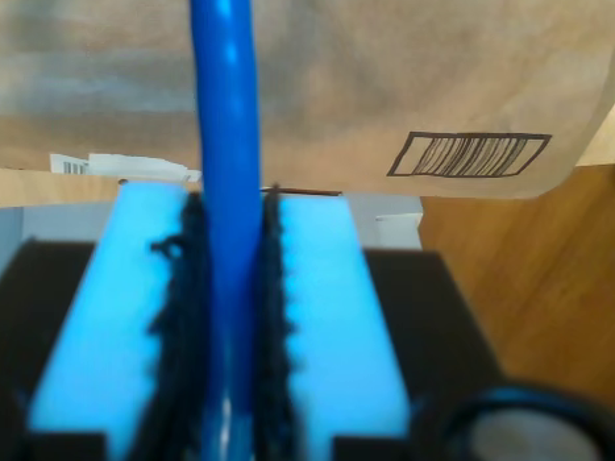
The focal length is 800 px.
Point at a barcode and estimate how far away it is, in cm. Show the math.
Position in the image: (468, 153)
Endpoints: (398, 154), (538, 156)
Apparent size = sqrt((538 - 398)^2 + (156 - 154)^2) = 140 px
Real size: about 7.1 cm
Depth = focal length * real size / apparent size = 800 * 7.1 / 140 = 40.6 cm
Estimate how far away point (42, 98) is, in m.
0.346
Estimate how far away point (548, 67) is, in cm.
36.7
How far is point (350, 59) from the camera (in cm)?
35.4
